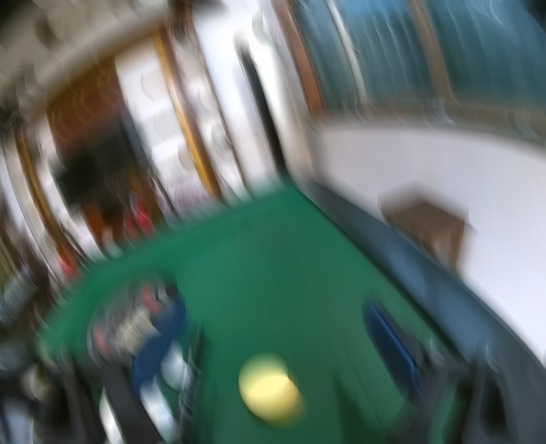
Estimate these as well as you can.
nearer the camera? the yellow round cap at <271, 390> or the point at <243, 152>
yellow round cap at <271, 390>

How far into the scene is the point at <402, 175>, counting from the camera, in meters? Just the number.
1.03

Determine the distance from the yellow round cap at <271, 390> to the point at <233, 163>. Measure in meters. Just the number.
2.22

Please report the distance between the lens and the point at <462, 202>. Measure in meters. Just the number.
0.68

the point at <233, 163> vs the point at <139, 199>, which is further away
point at <233, 163>

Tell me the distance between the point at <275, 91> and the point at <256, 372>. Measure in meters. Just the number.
1.91

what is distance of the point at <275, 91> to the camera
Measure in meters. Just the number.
1.64

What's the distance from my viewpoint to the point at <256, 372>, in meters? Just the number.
0.14

